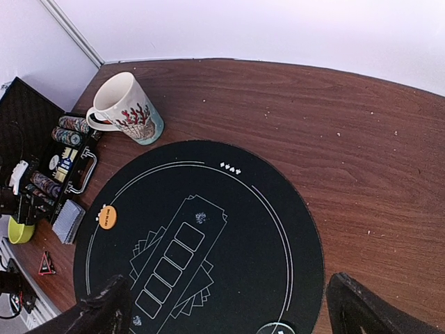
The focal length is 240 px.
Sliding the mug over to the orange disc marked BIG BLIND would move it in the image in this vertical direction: down.
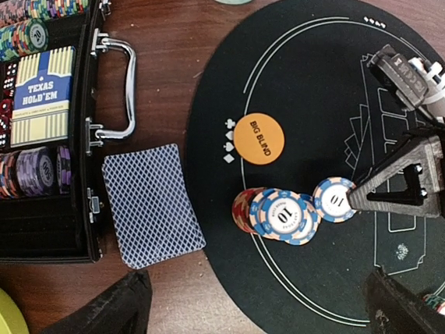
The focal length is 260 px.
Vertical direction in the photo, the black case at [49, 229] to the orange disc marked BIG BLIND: up.
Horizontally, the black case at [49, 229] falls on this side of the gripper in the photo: left
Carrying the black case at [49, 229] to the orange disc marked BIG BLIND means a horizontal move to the right in the frame.
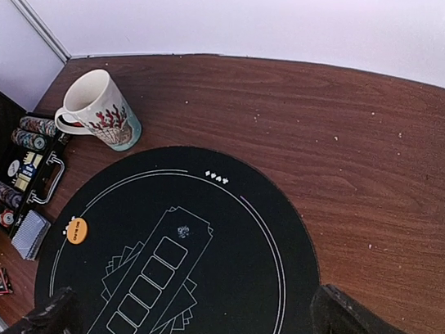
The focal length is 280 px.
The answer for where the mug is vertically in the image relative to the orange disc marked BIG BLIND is up.
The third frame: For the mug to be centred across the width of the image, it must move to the right.
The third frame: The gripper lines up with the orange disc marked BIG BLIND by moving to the left.
